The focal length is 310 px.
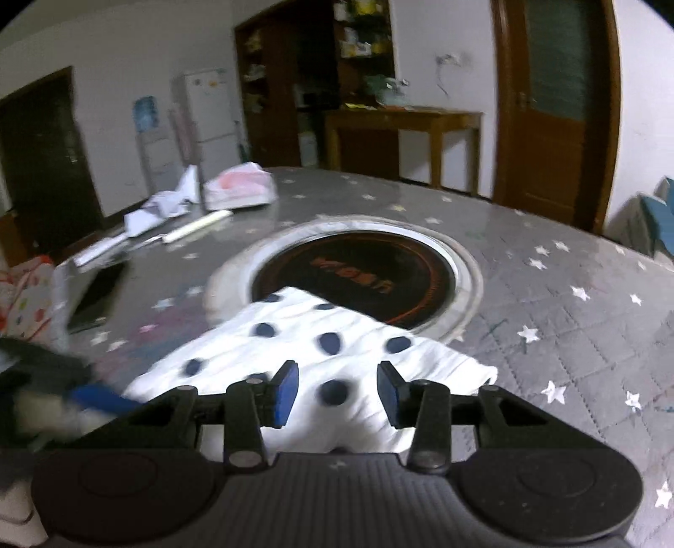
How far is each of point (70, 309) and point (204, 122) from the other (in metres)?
3.190

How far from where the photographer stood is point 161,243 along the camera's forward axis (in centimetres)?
49.2

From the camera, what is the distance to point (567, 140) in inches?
59.87

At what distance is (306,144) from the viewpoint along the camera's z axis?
351.0cm

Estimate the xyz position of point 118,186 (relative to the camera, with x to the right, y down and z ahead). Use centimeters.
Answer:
(-241.4, -117.3, 270.5)

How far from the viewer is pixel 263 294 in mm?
340

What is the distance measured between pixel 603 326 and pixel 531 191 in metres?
2.178

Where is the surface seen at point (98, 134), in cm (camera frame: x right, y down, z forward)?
(-253.1, -168.7, 228.2)

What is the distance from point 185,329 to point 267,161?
149.00 inches

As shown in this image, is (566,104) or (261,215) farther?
(566,104)

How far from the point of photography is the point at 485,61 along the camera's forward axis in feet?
4.820

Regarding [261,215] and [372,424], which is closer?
[372,424]

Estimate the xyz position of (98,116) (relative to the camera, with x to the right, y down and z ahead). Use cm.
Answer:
(-251.8, -185.8, 218.1)

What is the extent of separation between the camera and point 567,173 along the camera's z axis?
5.382 feet

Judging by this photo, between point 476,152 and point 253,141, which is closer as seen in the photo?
point 476,152

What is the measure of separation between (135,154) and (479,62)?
11.131 feet

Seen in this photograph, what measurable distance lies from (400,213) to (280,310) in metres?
0.311

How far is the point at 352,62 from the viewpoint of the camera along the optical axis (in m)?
2.253

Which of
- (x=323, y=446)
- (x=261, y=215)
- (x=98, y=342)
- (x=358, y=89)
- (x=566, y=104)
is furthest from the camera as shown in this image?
(x=358, y=89)

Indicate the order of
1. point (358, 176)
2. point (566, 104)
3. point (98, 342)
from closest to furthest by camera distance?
point (98, 342) < point (358, 176) < point (566, 104)

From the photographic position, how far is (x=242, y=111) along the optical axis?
3.279m

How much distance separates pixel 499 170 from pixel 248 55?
3186 mm

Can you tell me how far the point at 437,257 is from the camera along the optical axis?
0.376 meters
